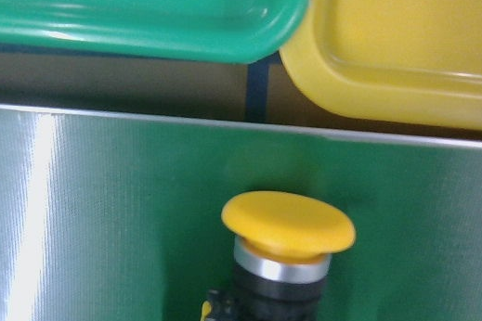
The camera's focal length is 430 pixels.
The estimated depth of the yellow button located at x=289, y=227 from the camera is 12.9 centimeters.
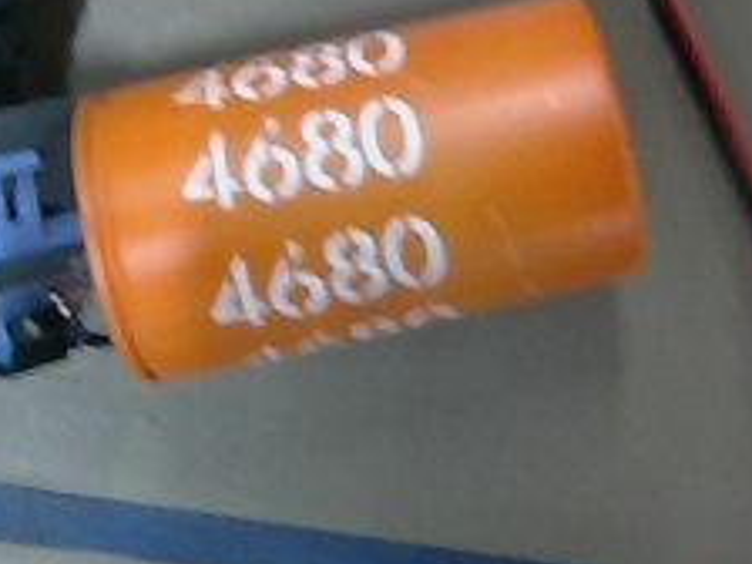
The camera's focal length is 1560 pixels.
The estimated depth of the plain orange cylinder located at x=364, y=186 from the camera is 22.5 centimeters.
